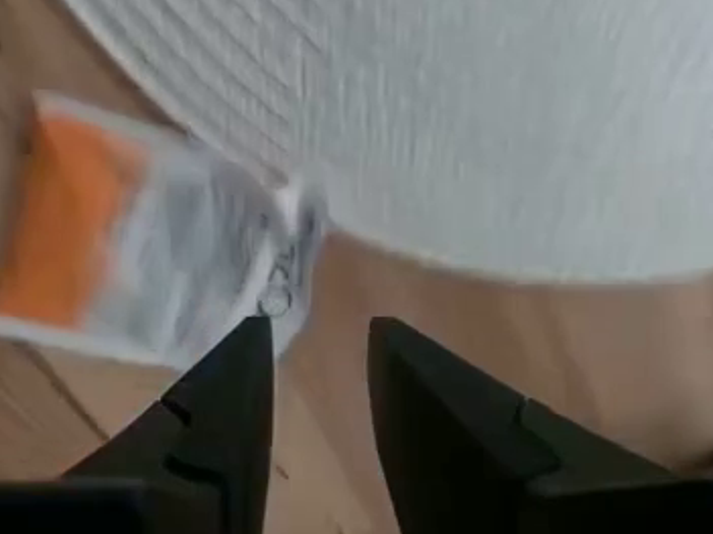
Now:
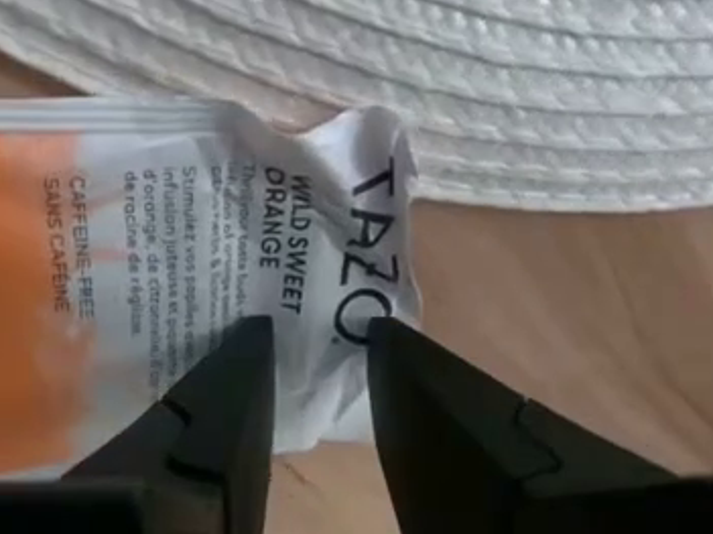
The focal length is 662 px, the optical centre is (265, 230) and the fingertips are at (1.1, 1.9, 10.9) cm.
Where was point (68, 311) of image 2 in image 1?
[109, 238]
